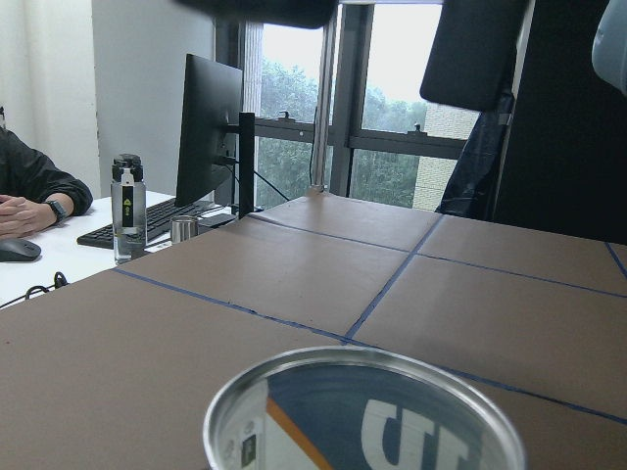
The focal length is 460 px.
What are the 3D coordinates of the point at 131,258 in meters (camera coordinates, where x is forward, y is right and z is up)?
(1.001, -0.400, -0.045)

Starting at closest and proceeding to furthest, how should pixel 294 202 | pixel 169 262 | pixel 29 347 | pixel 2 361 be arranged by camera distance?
1. pixel 2 361
2. pixel 29 347
3. pixel 169 262
4. pixel 294 202

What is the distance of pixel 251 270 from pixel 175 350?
26.3 cm

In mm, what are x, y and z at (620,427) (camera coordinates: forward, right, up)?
(447, 303, -188)

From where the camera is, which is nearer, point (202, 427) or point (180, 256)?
point (202, 427)

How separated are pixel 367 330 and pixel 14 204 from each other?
95.5cm

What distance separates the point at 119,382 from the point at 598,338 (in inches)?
24.24

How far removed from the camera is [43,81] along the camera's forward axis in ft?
7.262

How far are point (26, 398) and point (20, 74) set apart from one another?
233.1 centimetres

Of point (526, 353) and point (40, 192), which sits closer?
point (526, 353)

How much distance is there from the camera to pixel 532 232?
1.170 m

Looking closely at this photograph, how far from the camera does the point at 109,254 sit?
1.067m

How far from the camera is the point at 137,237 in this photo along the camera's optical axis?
0.991 m

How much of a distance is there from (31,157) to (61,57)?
1077 millimetres

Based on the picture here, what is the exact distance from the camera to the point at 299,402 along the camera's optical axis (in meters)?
0.445

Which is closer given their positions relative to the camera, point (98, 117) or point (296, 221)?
point (296, 221)

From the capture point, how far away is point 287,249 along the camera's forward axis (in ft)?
2.906

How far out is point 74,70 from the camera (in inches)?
84.61

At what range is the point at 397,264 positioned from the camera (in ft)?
2.791

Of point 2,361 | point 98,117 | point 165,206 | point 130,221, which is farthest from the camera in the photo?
point 98,117

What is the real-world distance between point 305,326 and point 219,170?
2.462 feet

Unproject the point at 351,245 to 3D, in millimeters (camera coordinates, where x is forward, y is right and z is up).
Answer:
(947, 77, -16)

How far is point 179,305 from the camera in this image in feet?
2.041
